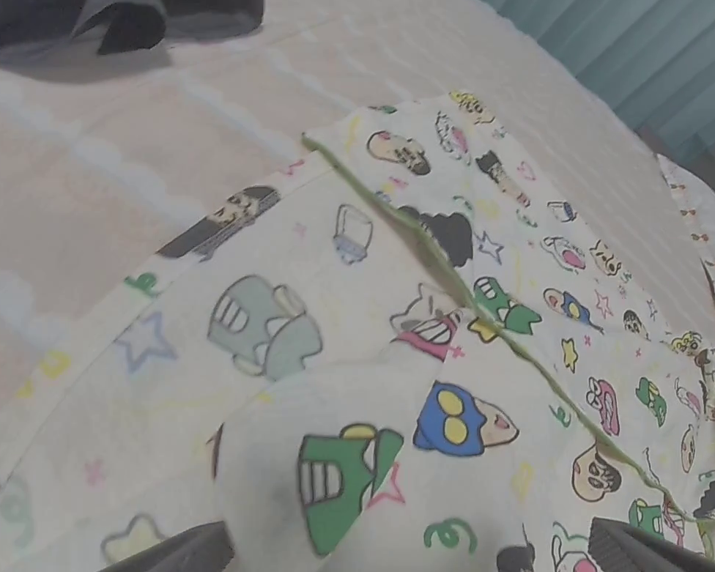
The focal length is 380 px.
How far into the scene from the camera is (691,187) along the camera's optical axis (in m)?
0.747

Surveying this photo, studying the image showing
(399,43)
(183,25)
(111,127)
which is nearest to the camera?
(111,127)

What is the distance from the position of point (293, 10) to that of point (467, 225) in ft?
0.935

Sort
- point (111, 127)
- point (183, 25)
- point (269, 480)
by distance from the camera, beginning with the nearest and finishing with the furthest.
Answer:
point (269, 480)
point (111, 127)
point (183, 25)

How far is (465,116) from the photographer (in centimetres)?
34.1

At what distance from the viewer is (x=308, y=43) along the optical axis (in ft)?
0.994

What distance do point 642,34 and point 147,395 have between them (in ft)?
5.531

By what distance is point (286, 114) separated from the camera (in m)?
0.235

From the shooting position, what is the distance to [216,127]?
20.4 centimetres

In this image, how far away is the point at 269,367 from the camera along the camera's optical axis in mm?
142

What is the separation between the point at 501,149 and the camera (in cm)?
34.0

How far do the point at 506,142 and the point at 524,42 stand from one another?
0.738 metres

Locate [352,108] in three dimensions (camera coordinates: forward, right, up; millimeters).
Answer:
(269, -6, 129)

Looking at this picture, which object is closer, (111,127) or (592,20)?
(111,127)

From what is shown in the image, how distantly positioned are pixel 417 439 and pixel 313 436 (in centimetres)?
4.7

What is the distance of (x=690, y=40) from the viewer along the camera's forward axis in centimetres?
93.6

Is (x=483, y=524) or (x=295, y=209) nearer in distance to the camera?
(x=483, y=524)

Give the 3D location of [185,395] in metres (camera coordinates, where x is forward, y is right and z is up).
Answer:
(0.123, -0.060, -0.036)

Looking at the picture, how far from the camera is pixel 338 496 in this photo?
0.402ft

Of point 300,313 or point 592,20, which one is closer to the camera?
point 300,313

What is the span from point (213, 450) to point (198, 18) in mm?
301

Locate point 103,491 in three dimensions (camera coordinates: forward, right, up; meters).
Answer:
(0.096, -0.080, -0.060)

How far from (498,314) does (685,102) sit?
1.675m
